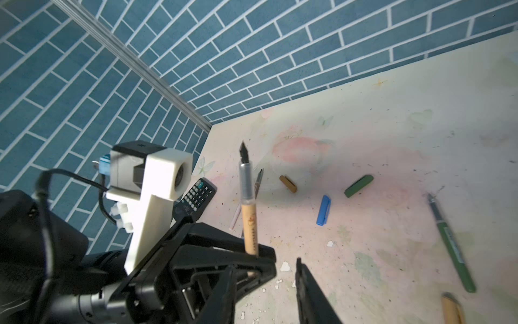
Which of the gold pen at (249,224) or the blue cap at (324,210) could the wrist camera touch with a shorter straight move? The gold pen
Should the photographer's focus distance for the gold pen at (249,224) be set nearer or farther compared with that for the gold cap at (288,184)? Nearer
